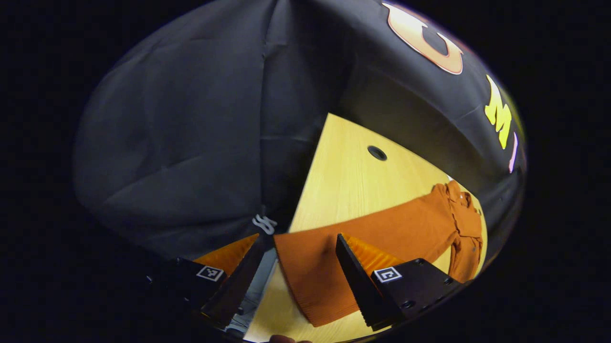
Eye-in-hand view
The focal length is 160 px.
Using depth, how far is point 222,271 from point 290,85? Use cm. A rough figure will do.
45 cm
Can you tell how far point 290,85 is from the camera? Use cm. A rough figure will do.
35 cm
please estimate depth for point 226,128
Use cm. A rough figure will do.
34 cm
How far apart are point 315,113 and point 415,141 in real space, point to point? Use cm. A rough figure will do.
34 cm
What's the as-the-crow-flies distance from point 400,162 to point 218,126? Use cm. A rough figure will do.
46 cm
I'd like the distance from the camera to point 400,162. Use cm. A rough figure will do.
33 cm
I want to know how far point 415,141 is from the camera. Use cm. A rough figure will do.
38 cm
